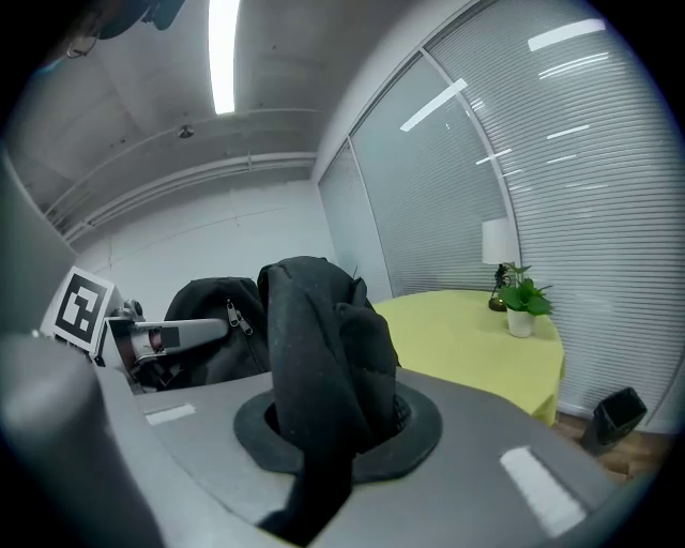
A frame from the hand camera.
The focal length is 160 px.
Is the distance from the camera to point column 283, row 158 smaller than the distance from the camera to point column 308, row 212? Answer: yes
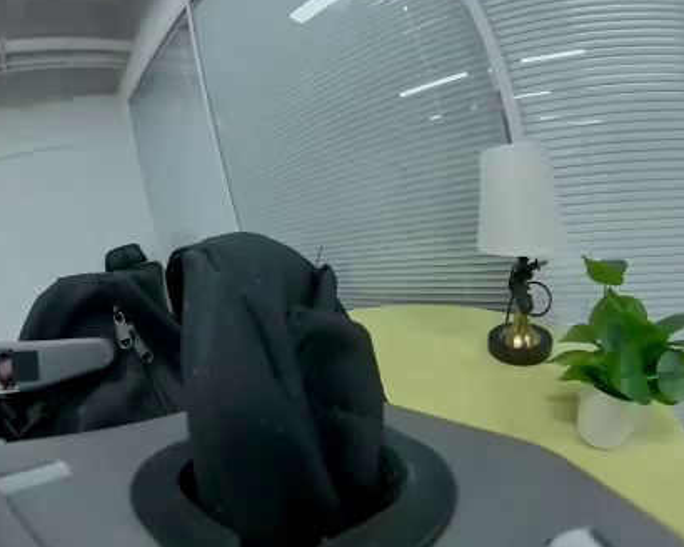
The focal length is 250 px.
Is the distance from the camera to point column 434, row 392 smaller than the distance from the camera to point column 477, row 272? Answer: yes
